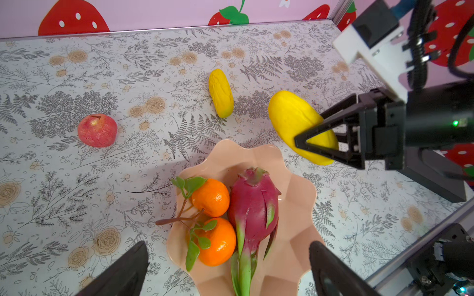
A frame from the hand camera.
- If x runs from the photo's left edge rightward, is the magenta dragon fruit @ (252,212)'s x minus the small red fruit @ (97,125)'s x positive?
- yes
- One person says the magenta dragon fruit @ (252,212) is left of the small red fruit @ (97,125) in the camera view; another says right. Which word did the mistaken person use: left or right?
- left
